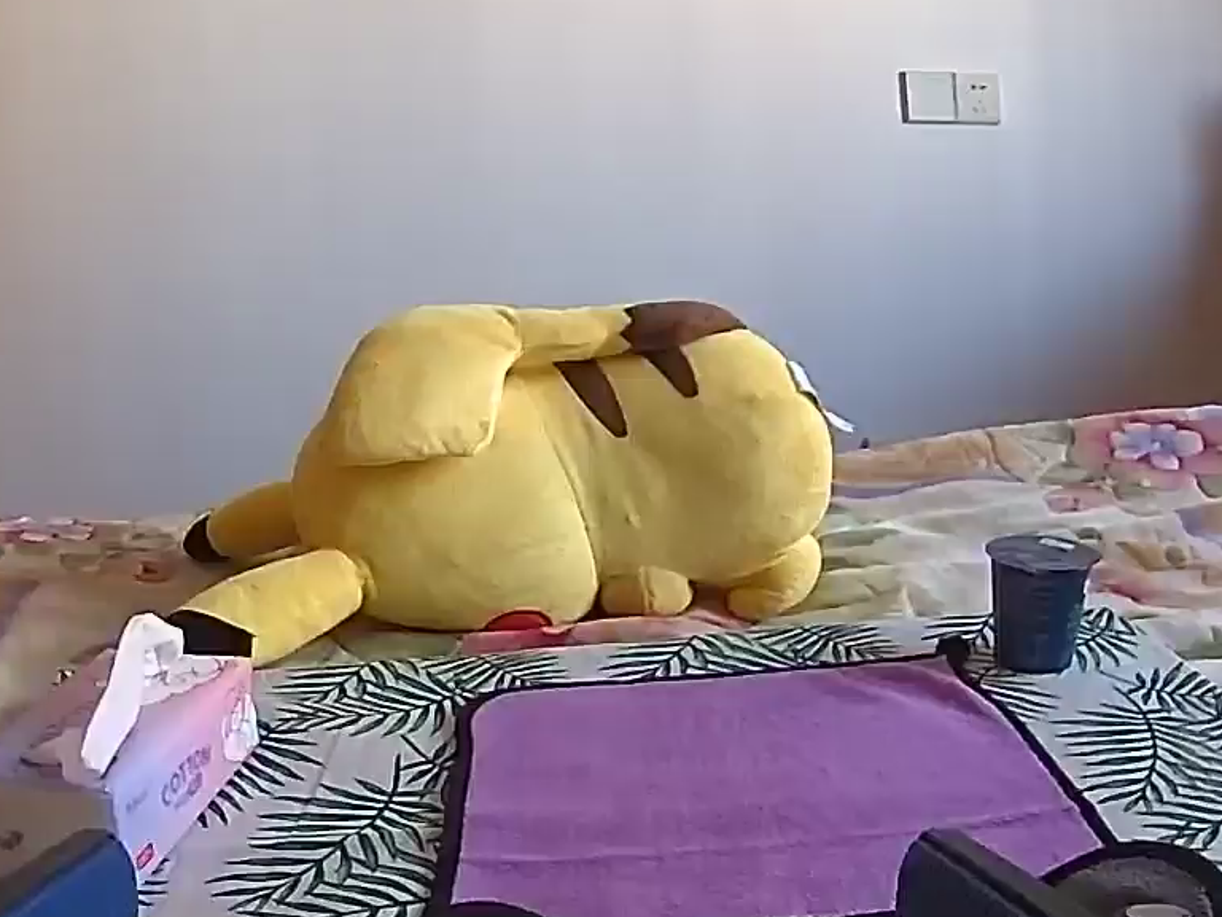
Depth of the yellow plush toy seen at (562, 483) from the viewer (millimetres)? Approx. 802 millimetres.
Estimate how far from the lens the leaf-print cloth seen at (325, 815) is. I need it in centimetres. Approx. 53.5 centimetres.
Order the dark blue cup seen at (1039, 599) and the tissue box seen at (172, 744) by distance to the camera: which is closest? The tissue box.
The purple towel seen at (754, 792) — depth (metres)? Approx. 0.525 metres.
